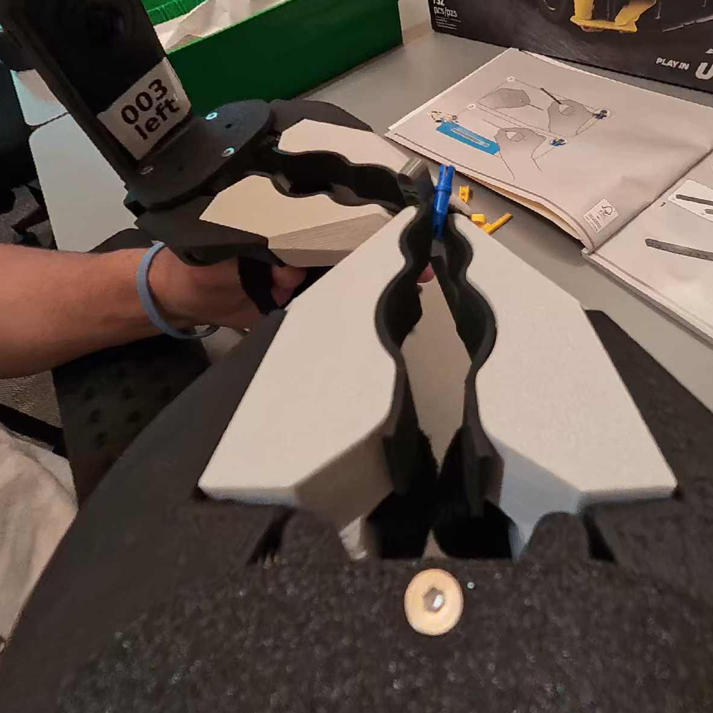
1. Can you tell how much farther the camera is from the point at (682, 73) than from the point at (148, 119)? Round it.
0.14m
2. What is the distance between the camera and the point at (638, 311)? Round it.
0.30m
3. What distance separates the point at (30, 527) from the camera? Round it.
0.35m
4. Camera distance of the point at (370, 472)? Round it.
0.07m
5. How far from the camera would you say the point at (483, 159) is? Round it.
0.39m
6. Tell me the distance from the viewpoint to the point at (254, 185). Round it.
0.19m
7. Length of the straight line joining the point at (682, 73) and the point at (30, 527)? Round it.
0.60m
